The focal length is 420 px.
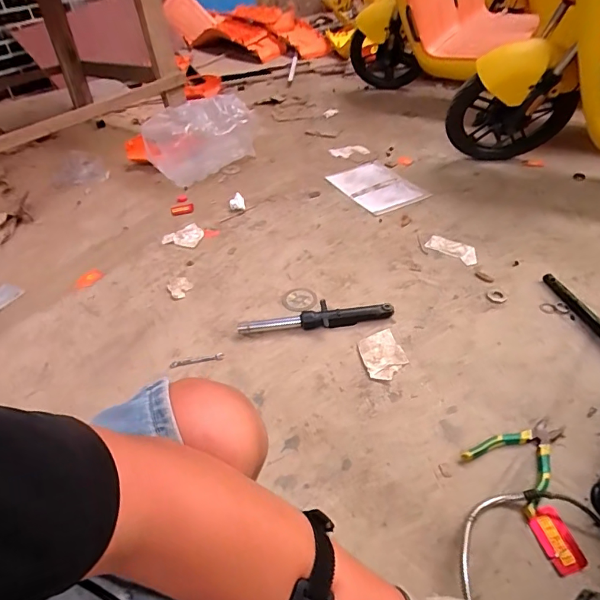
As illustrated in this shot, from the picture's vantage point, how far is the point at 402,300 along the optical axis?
3.602 ft

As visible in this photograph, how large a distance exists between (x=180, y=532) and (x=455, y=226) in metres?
1.29

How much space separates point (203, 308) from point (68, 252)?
533 millimetres

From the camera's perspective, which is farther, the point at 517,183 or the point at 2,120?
the point at 2,120

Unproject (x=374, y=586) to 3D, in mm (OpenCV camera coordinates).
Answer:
(54, 208, 309)

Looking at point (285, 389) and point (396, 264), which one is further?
point (396, 264)

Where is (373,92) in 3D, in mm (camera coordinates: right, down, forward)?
(445, -1256, 2565)

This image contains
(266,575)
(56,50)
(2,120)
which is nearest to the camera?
(266,575)

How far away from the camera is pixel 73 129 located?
1985 millimetres

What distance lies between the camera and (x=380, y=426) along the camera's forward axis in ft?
2.71

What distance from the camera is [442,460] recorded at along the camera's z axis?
765 millimetres

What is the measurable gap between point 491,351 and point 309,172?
3.403ft

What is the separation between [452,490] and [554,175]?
1.36 m

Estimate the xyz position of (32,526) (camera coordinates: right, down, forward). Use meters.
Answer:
(-0.117, 0.099, 0.186)

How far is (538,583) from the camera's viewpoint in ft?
2.02

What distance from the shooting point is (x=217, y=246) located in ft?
4.32

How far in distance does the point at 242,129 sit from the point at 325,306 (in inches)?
37.00

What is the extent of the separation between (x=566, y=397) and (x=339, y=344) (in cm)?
47.1

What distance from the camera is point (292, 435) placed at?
822mm

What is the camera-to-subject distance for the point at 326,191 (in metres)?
1.56

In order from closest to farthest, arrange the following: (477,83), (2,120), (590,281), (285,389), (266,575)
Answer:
(266,575) → (285,389) → (590,281) → (477,83) → (2,120)

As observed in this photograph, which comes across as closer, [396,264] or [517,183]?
[396,264]

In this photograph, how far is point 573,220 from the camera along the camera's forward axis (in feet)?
4.36
